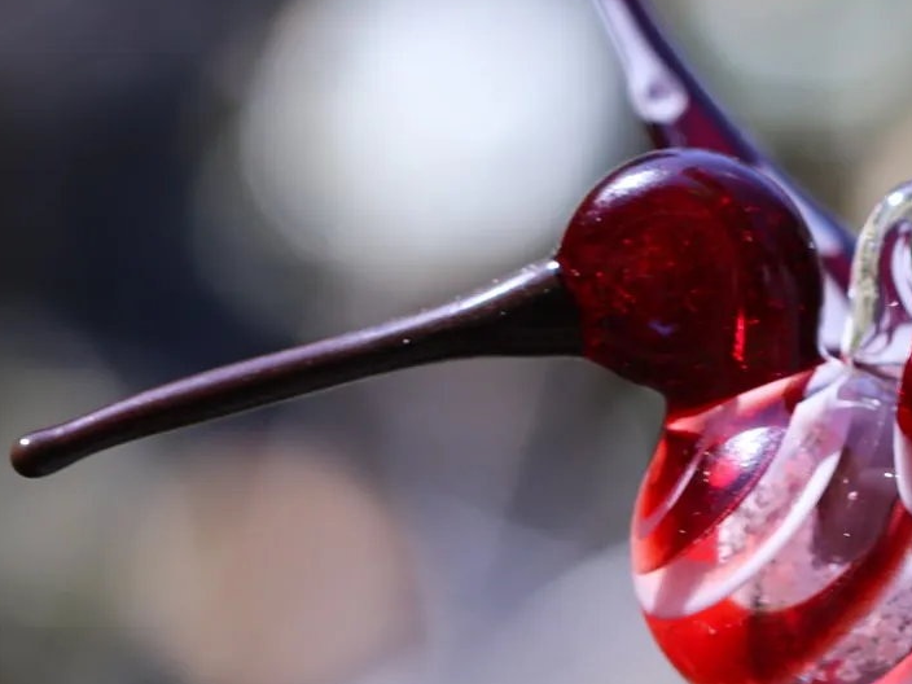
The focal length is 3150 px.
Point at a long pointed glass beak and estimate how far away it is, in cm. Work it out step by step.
Pixel: (325, 368)
Endpoints: (9, 456), (569, 301)
Size in the image = √((569 − 9)² + (456 − 301)²) = 581 px
True size ≈ 3.1 cm
Distance from the camera = focal length × true size ÷ size in the image = 3150 × 3.1 ÷ 581 = 16.8 cm
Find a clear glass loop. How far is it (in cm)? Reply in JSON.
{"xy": [895, 257], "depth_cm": 17.6}
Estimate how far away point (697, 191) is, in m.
0.170
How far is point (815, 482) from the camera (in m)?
0.169
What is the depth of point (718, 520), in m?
0.171
